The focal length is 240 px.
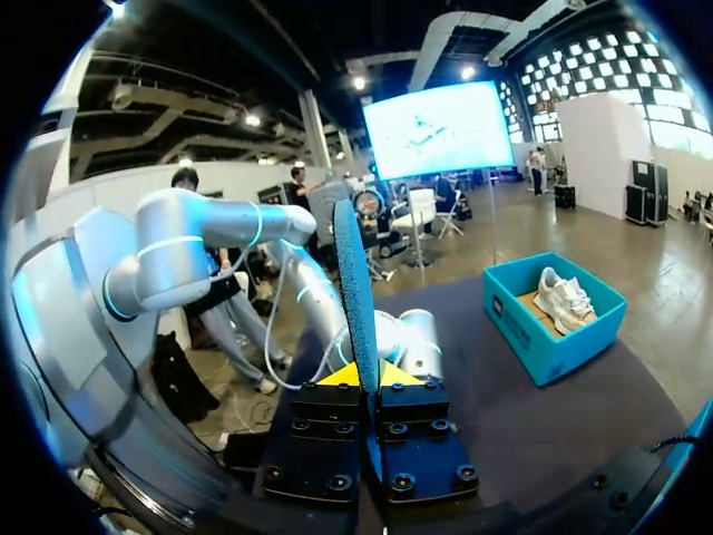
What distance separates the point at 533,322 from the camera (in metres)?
0.407

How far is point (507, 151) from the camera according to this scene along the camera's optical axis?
47.98 inches

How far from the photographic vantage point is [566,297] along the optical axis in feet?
1.561

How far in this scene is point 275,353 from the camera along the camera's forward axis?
1742mm

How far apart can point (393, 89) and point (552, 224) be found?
5.159 m

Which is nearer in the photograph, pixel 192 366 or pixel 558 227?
pixel 192 366

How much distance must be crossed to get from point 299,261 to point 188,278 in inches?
13.33

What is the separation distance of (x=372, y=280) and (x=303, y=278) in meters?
2.425

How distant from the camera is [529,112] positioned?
4399 mm

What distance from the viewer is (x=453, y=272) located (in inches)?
104.66

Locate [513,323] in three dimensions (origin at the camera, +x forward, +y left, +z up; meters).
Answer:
(0.508, -0.356, -0.125)

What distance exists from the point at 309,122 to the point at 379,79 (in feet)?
7.260

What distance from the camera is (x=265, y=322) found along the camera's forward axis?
260.2cm

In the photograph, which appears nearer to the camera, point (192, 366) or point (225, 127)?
point (192, 366)

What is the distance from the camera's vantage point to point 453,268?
2769mm

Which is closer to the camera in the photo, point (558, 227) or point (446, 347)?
point (446, 347)

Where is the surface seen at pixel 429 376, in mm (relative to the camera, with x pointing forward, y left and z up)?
(406, -108, -193)
